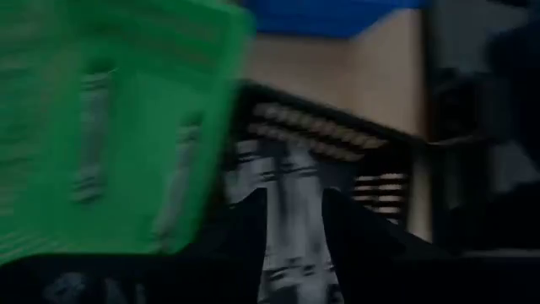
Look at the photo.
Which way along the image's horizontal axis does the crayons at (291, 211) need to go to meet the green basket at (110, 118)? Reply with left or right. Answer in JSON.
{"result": "left"}
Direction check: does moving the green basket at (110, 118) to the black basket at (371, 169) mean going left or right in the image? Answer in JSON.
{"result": "right"}
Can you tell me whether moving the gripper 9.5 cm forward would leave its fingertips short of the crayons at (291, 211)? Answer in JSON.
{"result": false}
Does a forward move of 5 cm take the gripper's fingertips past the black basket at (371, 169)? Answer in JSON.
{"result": false}
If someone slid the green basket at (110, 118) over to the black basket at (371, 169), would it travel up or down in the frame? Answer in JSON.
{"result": "down"}
